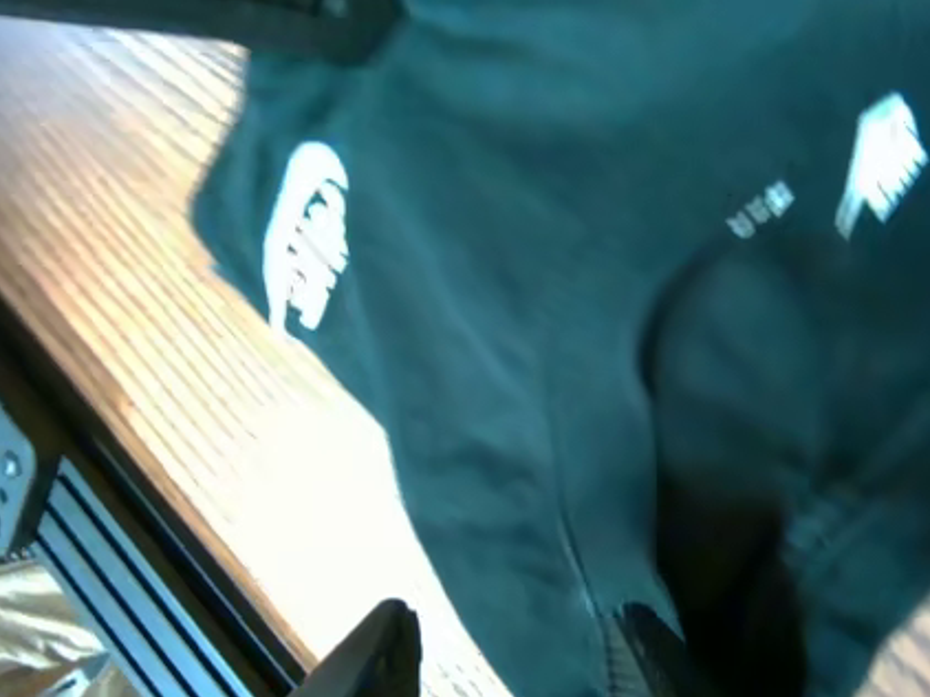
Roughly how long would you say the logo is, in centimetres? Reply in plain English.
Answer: around 4.9 cm
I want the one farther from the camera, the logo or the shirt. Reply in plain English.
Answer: The logo, I'd say.
